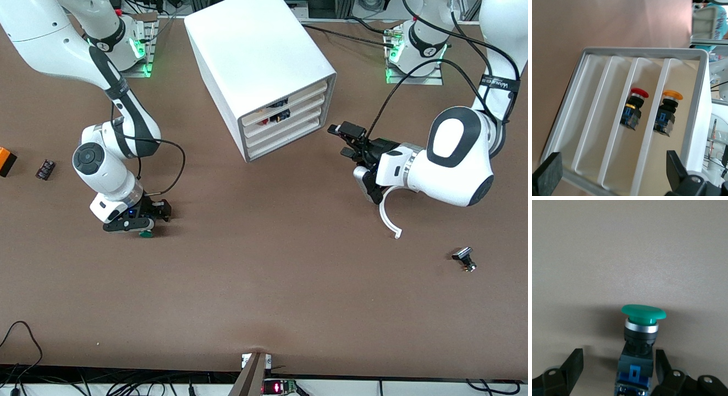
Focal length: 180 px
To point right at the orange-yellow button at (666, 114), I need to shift 8 centimeters to the right and 0 centimeters up.
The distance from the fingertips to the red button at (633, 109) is 17 centimeters.
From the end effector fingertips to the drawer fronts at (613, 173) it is 18 centimeters.
